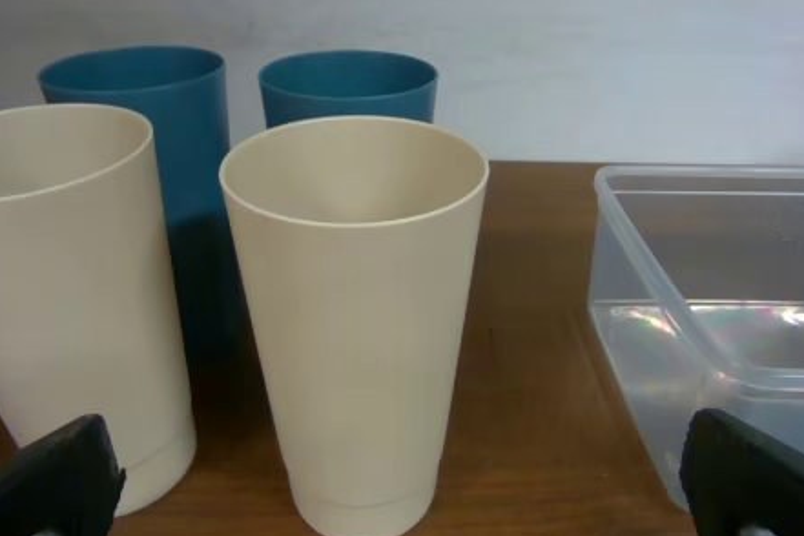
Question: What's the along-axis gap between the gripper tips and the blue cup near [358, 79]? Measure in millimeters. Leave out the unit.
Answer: 267

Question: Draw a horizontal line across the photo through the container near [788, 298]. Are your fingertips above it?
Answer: no

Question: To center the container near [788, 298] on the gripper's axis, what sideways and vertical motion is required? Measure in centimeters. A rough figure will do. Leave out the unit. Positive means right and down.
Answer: +27, +15

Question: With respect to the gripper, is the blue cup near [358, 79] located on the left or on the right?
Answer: left

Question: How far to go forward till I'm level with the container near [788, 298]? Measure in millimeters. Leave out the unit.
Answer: 283

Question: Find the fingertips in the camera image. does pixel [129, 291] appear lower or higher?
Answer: higher

